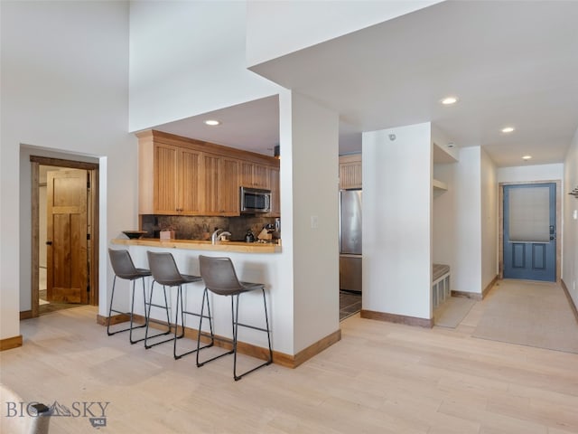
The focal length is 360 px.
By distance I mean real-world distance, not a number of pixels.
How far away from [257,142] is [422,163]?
229 centimetres

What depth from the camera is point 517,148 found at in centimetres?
563

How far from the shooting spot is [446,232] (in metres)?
5.95

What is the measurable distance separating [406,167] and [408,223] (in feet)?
2.19

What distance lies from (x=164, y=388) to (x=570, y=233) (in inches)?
228

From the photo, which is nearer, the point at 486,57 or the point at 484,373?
the point at 486,57

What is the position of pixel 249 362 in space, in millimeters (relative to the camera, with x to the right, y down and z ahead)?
(-350, 1290, 3176)

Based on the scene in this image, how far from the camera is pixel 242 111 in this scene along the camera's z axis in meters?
3.63

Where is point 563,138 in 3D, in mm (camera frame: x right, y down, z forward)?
(3769, -1074, 4906)

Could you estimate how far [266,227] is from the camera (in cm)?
735

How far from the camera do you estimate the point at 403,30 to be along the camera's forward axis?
2.02 meters

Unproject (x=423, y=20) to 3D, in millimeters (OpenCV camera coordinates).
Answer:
(722, -1058, 1922)

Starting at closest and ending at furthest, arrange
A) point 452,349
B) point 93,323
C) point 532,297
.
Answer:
point 452,349, point 93,323, point 532,297

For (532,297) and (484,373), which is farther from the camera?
(532,297)

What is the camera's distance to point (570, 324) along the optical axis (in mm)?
4266

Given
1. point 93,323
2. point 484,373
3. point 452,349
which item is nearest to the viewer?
point 484,373

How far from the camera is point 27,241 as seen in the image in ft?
15.1

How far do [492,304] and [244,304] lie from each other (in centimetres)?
394

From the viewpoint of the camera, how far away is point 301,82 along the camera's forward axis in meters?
2.84

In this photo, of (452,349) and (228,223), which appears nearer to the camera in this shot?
(452,349)

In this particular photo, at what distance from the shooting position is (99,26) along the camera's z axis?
4309mm

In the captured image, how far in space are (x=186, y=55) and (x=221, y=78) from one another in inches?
27.4

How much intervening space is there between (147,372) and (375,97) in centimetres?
306
